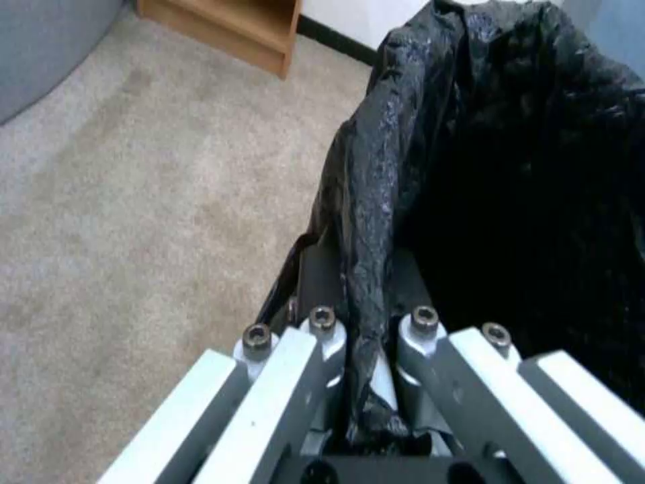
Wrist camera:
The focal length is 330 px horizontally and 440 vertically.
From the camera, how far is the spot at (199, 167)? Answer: About 60.9 centimeters from the camera.
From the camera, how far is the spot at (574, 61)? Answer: About 16.1 centimeters from the camera.
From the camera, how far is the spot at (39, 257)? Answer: About 41.4 centimeters from the camera.
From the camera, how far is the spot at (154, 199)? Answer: About 53.0 centimeters from the camera.
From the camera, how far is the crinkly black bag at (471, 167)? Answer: About 19.2 centimeters from the camera.
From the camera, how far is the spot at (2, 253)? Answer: About 40.1 centimeters from the camera.
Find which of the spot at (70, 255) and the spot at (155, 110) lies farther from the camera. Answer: It would be the spot at (155, 110).
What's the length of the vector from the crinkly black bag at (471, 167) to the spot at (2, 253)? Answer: Around 52.9 centimeters, point to point.
